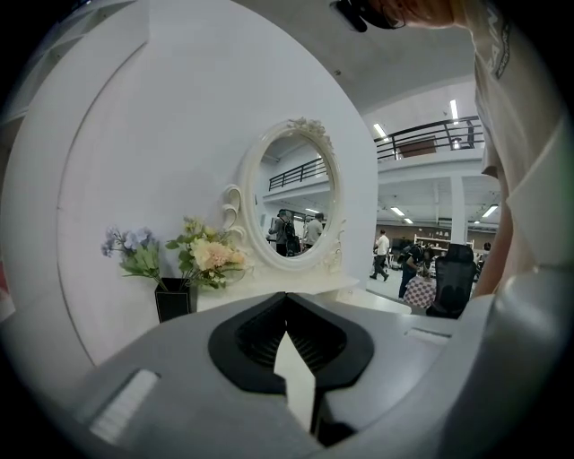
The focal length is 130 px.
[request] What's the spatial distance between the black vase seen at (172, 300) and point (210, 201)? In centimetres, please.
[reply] About 31.6 cm
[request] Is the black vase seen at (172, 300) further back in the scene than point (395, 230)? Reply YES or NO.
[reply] NO
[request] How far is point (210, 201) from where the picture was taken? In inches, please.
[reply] About 16.1 in
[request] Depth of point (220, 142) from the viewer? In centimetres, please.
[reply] About 40.6 cm
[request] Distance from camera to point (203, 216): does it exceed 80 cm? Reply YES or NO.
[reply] NO
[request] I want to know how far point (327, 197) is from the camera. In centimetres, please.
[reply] About 76.6 cm
